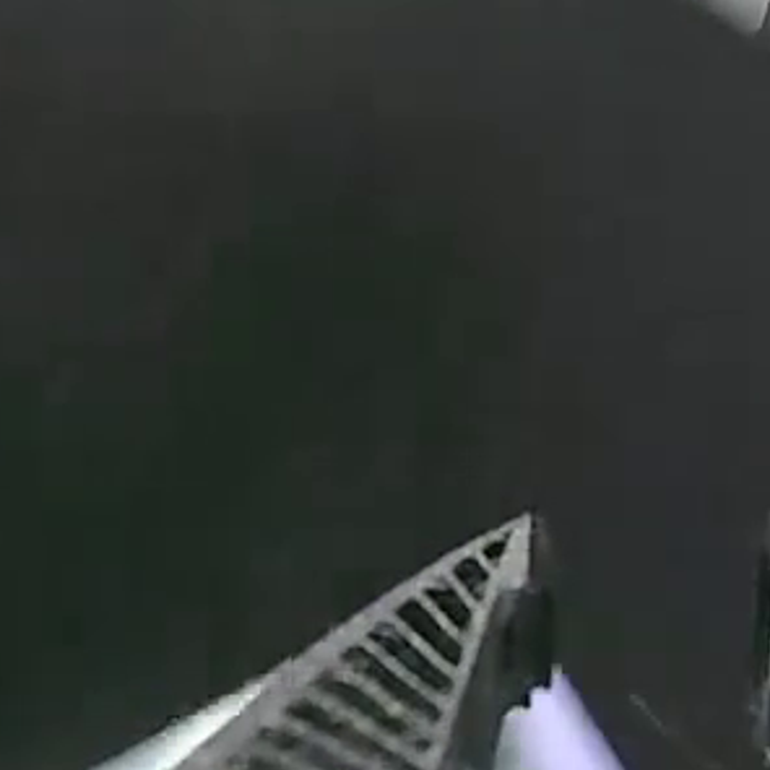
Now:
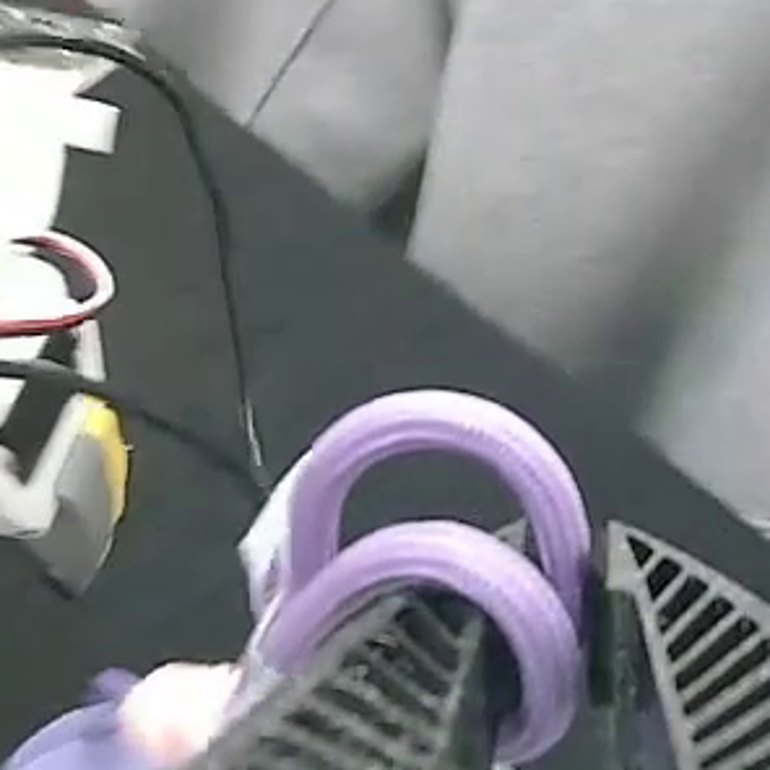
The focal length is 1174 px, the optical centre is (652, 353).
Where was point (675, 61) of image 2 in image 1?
out of view
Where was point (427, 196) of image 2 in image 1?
out of view
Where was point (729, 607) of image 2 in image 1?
on the gripper
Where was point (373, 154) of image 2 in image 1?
out of view
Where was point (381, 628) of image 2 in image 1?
on the gripper
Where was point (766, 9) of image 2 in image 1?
out of view
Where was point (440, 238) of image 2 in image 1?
out of view
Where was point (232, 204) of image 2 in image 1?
out of view
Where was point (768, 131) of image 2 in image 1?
out of view
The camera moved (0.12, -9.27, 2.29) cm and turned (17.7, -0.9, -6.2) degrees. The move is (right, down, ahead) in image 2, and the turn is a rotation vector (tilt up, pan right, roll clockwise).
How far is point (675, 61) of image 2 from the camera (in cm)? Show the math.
Match in image 1: out of view, so can't triangulate
Estimated depth ≈ 54.2 cm
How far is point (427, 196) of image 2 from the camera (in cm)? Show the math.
Match in image 1: out of view, so can't triangulate
Estimated depth ≈ 60.1 cm
